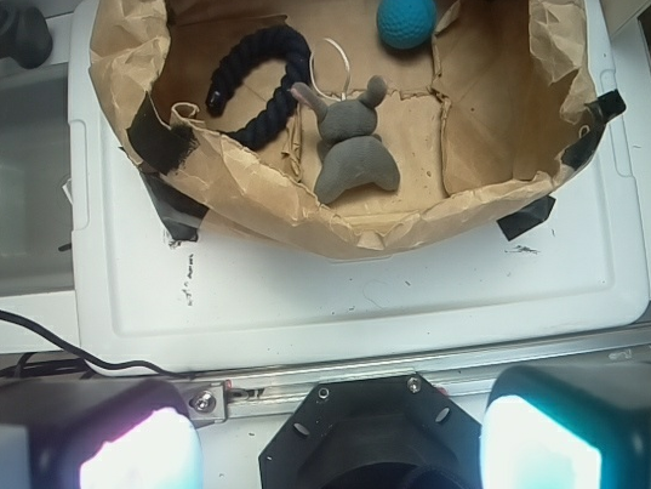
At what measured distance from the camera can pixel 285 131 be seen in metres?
0.28

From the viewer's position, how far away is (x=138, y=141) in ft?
0.56

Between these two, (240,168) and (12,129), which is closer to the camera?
(240,168)

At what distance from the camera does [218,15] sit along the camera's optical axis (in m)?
0.29

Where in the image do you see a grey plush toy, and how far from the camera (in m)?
(353, 151), 0.253 m

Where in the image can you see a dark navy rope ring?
(253, 78)

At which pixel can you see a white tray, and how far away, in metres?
(357, 307), 0.276 metres

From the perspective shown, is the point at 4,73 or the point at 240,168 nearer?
the point at 240,168

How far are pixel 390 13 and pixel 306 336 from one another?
0.22 metres

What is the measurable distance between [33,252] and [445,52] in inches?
14.43

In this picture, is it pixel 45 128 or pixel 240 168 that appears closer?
pixel 240 168

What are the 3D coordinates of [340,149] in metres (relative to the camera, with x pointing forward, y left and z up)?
(0.256, -0.009, 0.060)

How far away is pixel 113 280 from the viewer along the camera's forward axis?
0.917 ft

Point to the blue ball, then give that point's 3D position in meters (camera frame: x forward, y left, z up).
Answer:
(405, 16), at (0.259, -0.052, 0.148)

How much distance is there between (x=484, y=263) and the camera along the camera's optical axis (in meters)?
0.28

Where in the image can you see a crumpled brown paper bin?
[357,215]

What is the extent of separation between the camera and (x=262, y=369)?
0.27 m

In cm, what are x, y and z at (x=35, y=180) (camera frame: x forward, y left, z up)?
(33.2, 25.0, 5.6)

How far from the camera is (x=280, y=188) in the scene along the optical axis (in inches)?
6.30

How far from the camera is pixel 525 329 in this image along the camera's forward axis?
27.1 centimetres

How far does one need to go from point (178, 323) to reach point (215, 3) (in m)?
0.23

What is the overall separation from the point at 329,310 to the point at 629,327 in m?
0.22
